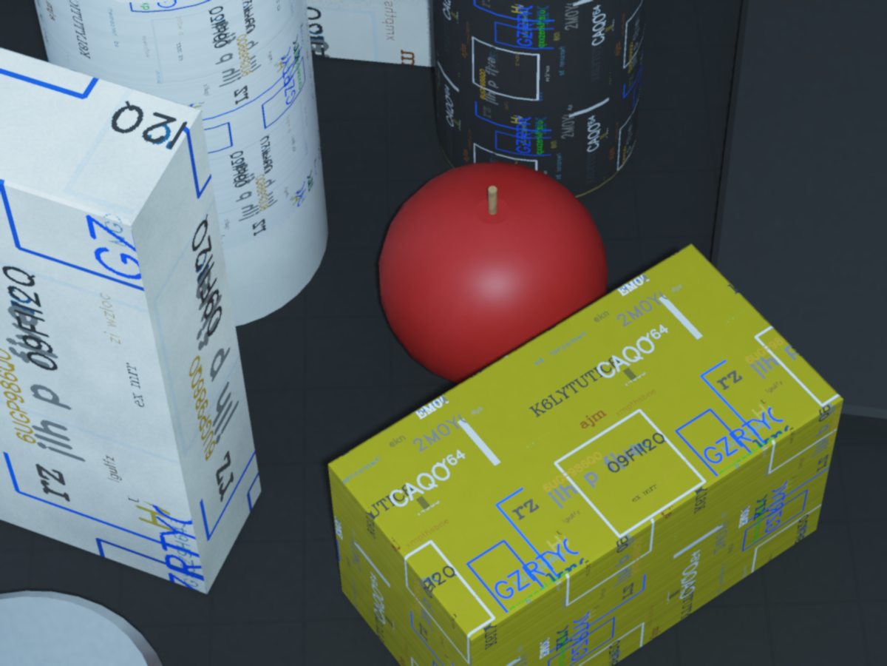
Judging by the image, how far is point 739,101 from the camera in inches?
31.20

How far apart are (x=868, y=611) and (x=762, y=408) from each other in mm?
83

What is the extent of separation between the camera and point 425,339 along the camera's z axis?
0.71 meters

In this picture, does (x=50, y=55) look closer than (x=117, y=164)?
No

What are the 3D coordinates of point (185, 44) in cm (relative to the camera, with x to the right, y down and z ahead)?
(-6.9, -7.7, 65.1)

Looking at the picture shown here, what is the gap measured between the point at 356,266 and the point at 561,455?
150 mm

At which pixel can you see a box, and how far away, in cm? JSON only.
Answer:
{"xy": [588, 481], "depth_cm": 64.1}

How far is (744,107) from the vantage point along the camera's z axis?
79.1 cm

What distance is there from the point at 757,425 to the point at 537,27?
5.58 inches

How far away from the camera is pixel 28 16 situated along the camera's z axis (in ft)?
2.74

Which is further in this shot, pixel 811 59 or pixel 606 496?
pixel 811 59

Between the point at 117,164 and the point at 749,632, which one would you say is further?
the point at 749,632

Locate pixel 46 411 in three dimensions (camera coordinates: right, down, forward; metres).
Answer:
(-0.107, 0.021, 0.652)

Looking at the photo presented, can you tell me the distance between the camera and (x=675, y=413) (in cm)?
65.3

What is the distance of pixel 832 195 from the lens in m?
0.77

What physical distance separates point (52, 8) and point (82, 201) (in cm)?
11.1

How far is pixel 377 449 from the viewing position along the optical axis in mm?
648

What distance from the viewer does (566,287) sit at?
70.3cm
